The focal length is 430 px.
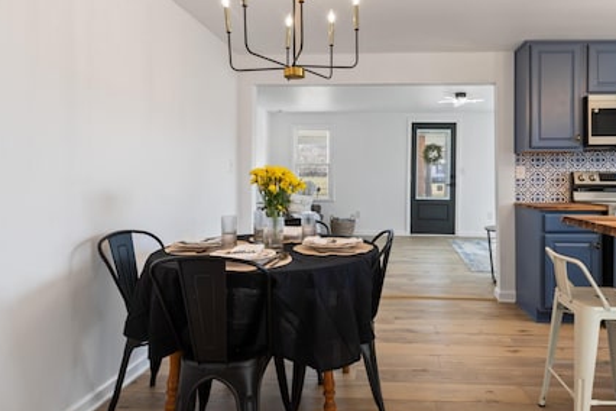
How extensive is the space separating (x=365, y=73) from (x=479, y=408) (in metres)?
2.99

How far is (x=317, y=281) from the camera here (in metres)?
1.71

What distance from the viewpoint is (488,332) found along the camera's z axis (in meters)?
3.15

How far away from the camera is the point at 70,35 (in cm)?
208

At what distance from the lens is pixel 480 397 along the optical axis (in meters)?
2.23

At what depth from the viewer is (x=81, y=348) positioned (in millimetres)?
2274

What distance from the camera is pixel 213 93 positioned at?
3701 mm

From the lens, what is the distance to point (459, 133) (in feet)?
24.4

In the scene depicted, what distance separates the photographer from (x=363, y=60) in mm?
4025

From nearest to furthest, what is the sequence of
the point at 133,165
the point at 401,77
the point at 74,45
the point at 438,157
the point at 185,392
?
1. the point at 185,392
2. the point at 74,45
3. the point at 133,165
4. the point at 401,77
5. the point at 438,157

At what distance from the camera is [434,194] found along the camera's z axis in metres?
7.67

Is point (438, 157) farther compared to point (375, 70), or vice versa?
point (438, 157)

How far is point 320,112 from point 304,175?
1227mm

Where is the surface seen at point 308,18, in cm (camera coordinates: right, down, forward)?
(2, -139, 315)

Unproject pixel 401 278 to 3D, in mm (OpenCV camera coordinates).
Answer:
(1060, 809, 4814)

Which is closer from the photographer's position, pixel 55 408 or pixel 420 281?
pixel 55 408

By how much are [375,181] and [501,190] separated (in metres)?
4.07

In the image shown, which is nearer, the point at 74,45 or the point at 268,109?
the point at 74,45

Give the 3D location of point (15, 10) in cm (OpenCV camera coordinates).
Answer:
(-113, -76, 180)

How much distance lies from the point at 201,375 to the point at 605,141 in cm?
348

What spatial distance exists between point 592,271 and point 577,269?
0.45ft

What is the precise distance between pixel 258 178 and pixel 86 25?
110cm

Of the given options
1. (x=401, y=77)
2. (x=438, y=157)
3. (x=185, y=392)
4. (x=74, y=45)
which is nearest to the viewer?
(x=185, y=392)
